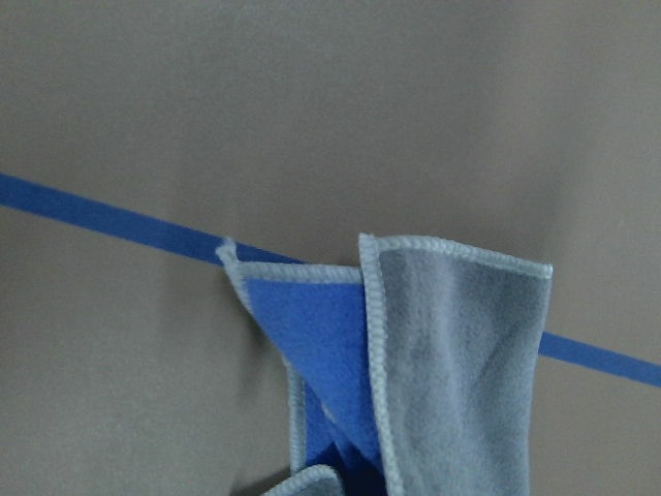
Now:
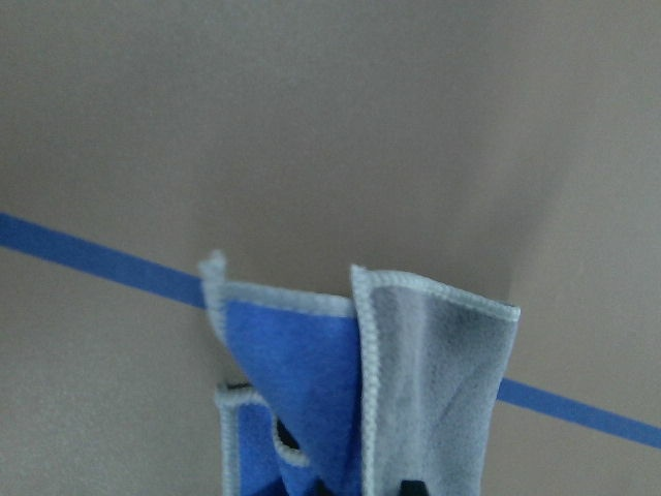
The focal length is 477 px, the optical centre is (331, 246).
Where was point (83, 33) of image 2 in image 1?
[135, 25]
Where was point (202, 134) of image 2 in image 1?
[247, 111]
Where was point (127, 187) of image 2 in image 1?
[182, 165]
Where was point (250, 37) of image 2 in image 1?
[285, 17]
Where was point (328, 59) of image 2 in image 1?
[359, 32]
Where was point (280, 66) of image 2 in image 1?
[315, 42]
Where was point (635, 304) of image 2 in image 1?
out of view
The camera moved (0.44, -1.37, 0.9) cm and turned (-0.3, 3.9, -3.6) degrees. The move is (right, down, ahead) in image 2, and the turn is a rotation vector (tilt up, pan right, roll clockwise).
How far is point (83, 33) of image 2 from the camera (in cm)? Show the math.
Same point in image 1: (135, 25)
Lens distortion: small
Corrected for the turn = (135, 25) rotated by (0.3, -3.9, 3.6) degrees = (110, 2)
Parallax in y = 2 - 33 = -31 px
Pixels from centre = 2 - 246 = -244 px
Depth = (focal length * move down - pixels from centre * move ahead) / parallax = (477 * (-1.37) - (-244) * 0.9) / (-31) = (-653.49 - (-219.6)) / (-31) = -433.89 / (-31) = 14.0 cm
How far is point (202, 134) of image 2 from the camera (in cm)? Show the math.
Same point in image 1: (247, 111)
Lens distortion: small
Corrected for the turn = (247, 111) rotated by (0.3, -3.9, 3.6) degrees = (222, 100)
Parallax in y = 100 - 134 = -34 px
Pixels from centre = 100 - 246 = -146 px
Depth = (focal length * move down - pixels from centre * move ahead) / parallax = (477 * (-1.37) - (-146) * 0.9) / (-34) = (-653.49 - (-131.4)) / (-34) = -522.09 / (-34) = 15.4 cm
